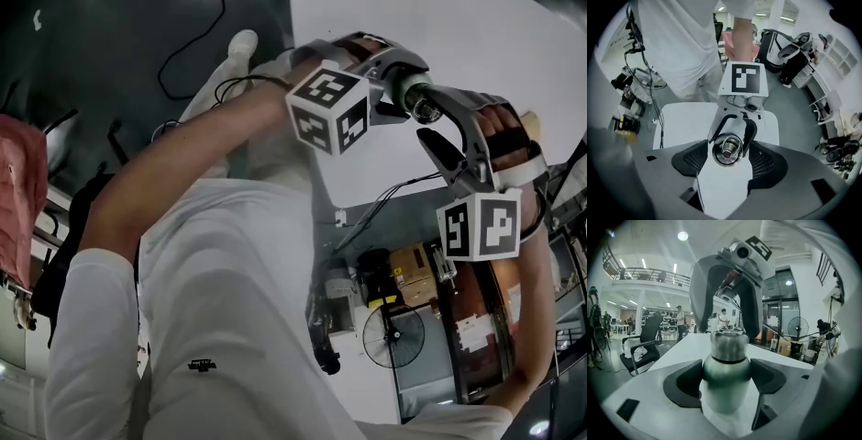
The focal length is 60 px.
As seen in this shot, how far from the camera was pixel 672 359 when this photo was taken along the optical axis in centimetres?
21.5

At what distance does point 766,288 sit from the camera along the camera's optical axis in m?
3.072

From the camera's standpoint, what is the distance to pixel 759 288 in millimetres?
90

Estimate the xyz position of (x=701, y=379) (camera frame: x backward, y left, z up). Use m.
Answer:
(-0.081, 0.038, -0.077)

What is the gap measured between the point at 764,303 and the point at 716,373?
13.718 ft

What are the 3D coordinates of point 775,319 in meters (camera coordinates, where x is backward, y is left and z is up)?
(-2.893, -2.608, 0.489)

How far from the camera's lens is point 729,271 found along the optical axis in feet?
0.249

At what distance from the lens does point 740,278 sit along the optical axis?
79mm

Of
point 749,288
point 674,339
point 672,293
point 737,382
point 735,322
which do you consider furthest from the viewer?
point 735,322

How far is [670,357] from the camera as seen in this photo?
8.81 inches

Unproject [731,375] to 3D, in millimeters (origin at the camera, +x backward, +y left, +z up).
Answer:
(-63, -7, -51)

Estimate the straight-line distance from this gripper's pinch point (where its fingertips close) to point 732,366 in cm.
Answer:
4.5

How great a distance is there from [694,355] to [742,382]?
0.292 metres

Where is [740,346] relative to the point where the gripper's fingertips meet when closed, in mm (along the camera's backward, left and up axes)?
(38, -9, 33)

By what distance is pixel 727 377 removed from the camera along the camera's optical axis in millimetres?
62

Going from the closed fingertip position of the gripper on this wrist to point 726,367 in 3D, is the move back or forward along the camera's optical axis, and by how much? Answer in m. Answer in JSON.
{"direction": "back", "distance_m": 0.045}

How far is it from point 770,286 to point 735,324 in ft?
10.633

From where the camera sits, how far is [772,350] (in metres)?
2.458

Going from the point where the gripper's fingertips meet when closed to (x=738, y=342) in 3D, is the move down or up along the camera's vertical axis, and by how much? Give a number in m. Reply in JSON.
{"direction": "up", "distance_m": 0.039}

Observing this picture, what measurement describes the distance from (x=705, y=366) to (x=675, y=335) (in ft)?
13.804

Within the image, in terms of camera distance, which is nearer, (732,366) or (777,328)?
(732,366)

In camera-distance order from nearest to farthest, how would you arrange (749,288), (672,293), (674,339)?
1. (749,288)
2. (672,293)
3. (674,339)

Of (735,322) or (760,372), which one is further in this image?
(735,322)

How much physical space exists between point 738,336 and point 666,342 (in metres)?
3.640

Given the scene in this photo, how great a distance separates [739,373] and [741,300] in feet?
0.340

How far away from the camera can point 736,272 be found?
79 millimetres

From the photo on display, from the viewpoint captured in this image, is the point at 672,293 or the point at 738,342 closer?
the point at 738,342
